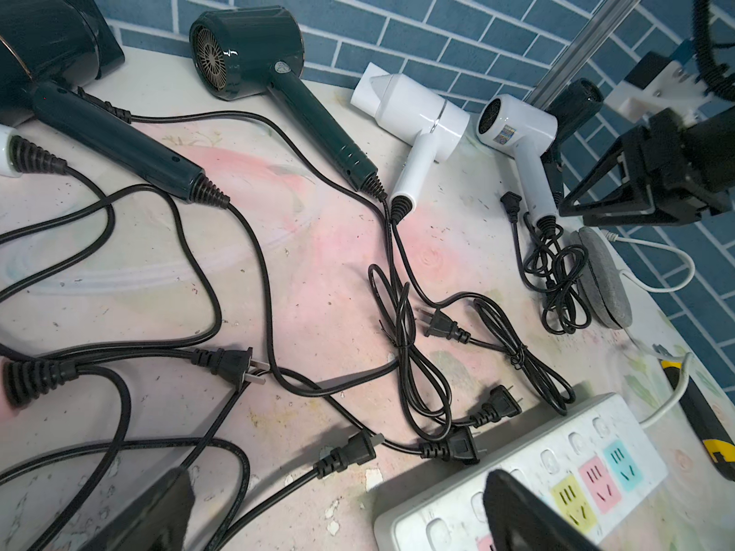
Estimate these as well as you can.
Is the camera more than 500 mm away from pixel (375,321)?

Nope

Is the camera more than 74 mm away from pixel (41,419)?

Yep

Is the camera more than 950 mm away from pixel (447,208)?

Nope

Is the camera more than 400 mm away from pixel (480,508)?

Nope

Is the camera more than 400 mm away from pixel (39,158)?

Nope

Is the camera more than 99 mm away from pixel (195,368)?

Yep

